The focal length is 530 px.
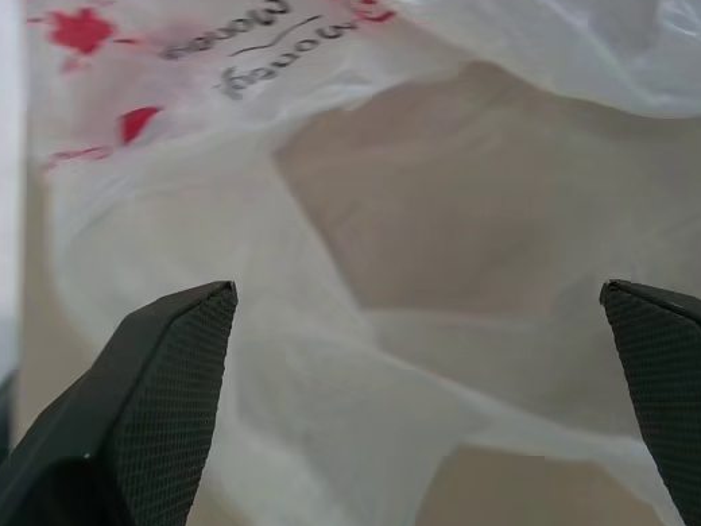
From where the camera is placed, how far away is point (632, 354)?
0.093m

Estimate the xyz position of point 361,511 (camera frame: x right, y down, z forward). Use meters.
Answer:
(0.004, 0.082, 0.175)

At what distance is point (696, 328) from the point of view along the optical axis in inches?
2.92

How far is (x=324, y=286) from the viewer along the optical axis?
0.206 meters

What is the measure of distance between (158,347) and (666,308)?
0.077m

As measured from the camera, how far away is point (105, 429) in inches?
2.32

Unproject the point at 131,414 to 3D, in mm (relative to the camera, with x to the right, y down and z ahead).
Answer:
(-25, 17, 62)

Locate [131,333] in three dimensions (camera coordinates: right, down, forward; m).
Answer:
(-0.031, 0.010, 0.076)

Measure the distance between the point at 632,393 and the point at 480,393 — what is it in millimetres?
64

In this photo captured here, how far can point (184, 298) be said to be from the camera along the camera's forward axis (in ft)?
0.297

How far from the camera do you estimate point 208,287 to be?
10.0 centimetres

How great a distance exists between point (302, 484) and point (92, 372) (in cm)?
14.2

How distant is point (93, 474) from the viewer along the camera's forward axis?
5.8 cm

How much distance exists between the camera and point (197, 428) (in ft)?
0.263

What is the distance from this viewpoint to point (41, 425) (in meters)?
0.062
